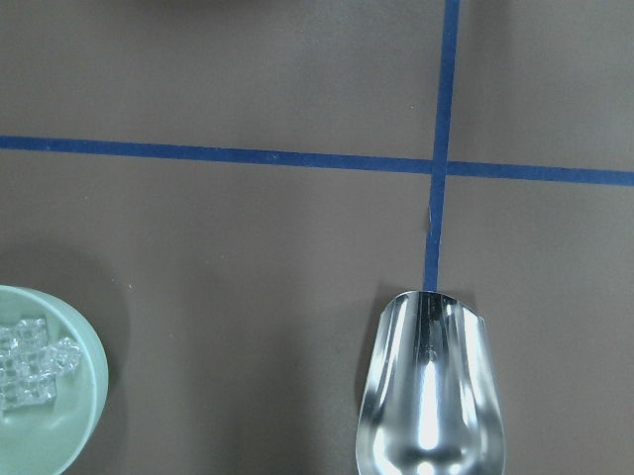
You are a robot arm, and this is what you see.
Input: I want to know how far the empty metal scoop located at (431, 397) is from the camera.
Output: 30.8 cm
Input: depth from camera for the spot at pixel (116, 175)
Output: 33.9 cm
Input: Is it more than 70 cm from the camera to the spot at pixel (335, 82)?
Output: no
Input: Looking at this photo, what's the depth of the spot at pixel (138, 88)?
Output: 33.6 cm
